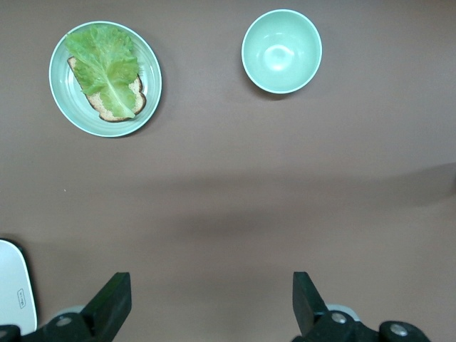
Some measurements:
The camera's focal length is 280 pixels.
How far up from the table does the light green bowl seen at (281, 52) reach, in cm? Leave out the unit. 5.1
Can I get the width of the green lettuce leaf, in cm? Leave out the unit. 11.3
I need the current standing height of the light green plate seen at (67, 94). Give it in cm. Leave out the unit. 2.6
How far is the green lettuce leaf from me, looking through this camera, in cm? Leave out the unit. 47.2
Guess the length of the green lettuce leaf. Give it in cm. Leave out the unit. 16.4
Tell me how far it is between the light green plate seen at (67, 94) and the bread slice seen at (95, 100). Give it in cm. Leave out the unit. 5.3
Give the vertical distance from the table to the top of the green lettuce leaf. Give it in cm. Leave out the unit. 6.1
